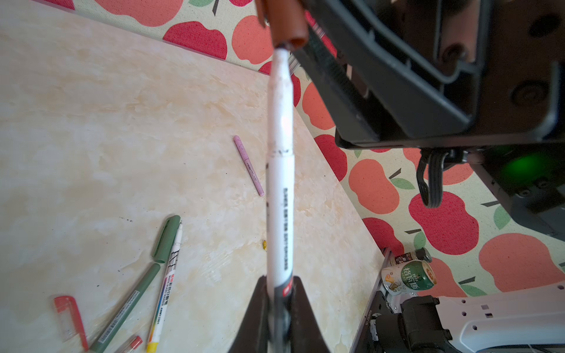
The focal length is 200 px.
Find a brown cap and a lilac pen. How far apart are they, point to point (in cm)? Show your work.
Brown cap: at (285, 24), depth ~ 5.6 cm
Lilac pen: at (248, 165), depth ~ 42.1 cm
Gap across the image ~ 7.1 cm
Depth gap = 42.1 - 5.6 = 36.5 cm
Total distance = sqrt(gap across the image**2 + depth gap**2) = sqrt(7.1**2 + 36.5**2) = 37.2 cm
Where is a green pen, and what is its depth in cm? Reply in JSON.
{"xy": [128, 308], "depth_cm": 20.3}
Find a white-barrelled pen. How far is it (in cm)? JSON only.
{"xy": [279, 183], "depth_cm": 6.7}
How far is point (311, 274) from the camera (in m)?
0.40
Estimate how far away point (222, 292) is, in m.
0.27
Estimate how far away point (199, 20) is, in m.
0.49
